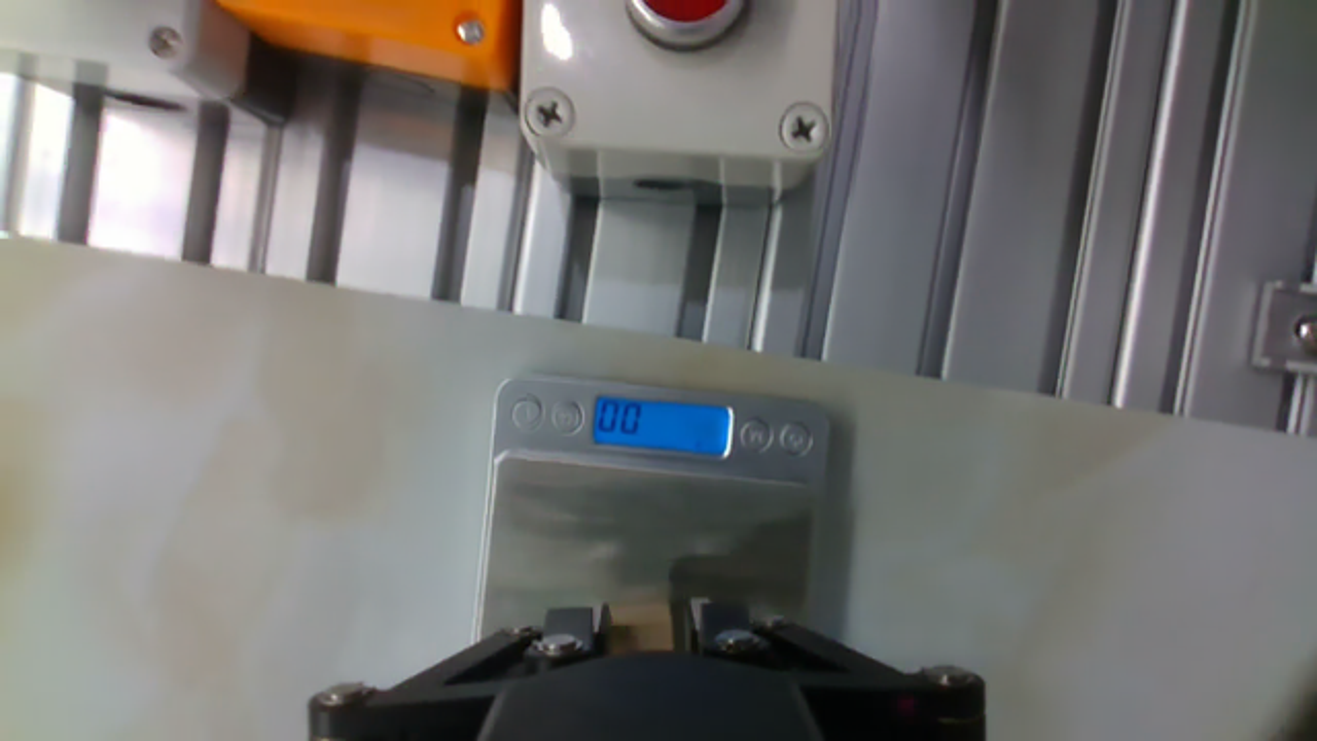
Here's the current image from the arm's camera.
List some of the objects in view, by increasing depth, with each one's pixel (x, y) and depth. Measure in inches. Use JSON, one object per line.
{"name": "grey emergency stop box", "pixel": [614, 106], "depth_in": 8.4}
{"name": "silver digital scale", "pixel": [614, 492], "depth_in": 11.1}

